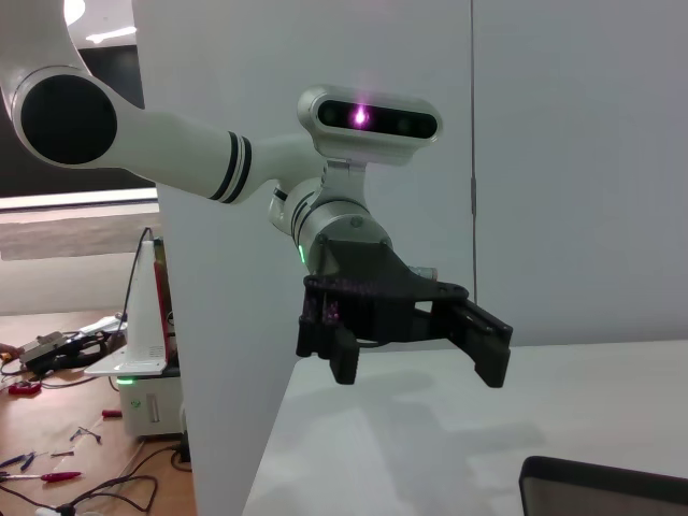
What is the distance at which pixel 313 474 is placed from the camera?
1.633 feet

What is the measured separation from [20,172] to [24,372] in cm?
214.3

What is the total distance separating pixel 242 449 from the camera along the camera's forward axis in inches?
32.84

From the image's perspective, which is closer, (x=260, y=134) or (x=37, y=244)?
(x=260, y=134)

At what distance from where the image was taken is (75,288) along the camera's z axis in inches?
134.62

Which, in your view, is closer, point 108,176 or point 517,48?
point 517,48

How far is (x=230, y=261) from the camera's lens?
0.782 m

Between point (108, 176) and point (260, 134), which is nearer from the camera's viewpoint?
point (260, 134)

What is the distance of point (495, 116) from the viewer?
28.17 inches

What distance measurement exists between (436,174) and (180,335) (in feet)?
1.215

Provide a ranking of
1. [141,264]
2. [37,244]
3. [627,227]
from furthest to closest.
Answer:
1. [37,244]
2. [141,264]
3. [627,227]

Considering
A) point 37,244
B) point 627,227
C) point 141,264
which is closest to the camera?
point 627,227

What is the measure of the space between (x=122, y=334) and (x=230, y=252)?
189.0 centimetres

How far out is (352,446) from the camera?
0.538 meters

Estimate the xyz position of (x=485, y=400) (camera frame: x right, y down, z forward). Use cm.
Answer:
(12.7, 13.3, 61.7)

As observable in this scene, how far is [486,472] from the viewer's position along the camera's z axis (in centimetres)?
49.0

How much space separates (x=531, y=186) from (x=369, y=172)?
7.17 inches

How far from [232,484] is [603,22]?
699 millimetres

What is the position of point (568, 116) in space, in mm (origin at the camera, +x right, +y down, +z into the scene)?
(235, -156, 712)

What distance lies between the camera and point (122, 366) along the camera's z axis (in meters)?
1.934

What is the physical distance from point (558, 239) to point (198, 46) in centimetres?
45.7

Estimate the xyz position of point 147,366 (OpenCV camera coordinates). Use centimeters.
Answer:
(-59.3, 31.0, 191.0)

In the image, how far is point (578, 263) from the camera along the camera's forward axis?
2.451 feet
